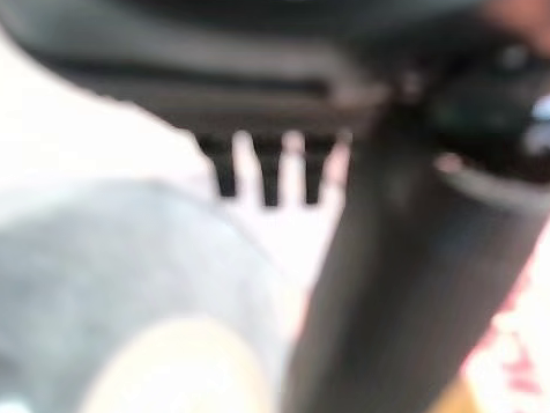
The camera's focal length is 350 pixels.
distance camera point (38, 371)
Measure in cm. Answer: 15.4 centimetres
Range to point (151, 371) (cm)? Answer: 19.9 centimetres
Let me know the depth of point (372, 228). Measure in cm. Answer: 5.9 centimetres
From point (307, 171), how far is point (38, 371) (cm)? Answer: 14.5 centimetres
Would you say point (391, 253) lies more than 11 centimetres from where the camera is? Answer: no
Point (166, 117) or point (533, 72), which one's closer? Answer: point (533, 72)
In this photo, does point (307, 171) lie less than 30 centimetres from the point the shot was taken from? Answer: yes
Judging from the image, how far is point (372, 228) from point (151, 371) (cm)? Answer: 18.8 centimetres
